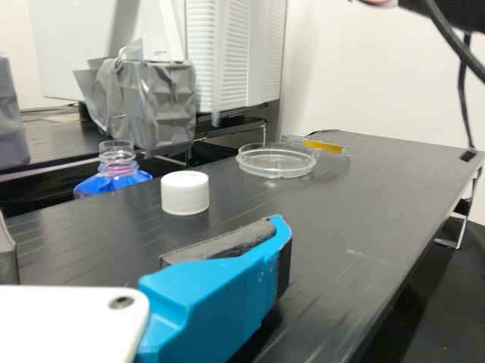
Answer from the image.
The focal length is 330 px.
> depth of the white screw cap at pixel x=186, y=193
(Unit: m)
0.260 m
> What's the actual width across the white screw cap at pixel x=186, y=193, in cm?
3.9 cm
